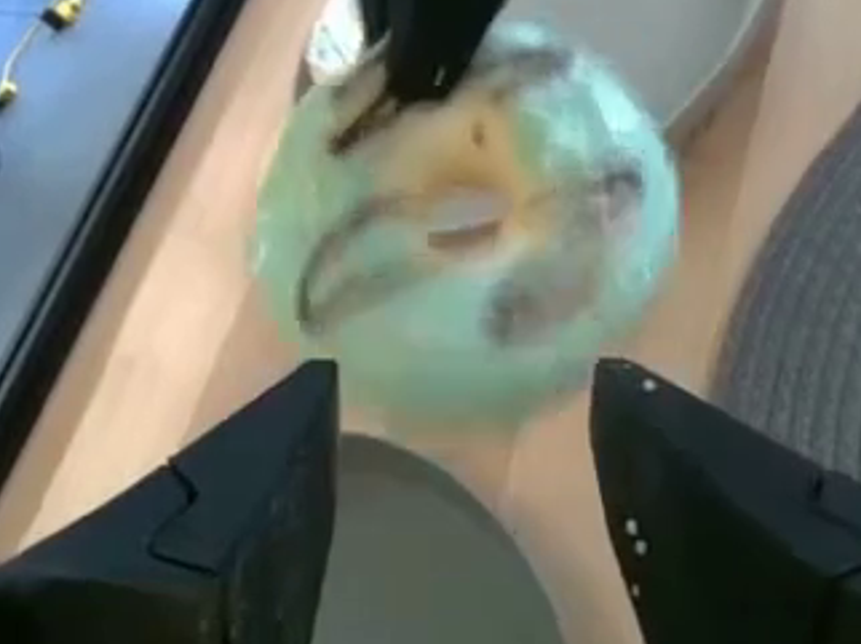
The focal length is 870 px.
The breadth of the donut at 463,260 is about 7.6 cm.
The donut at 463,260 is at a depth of 15.0 cm.
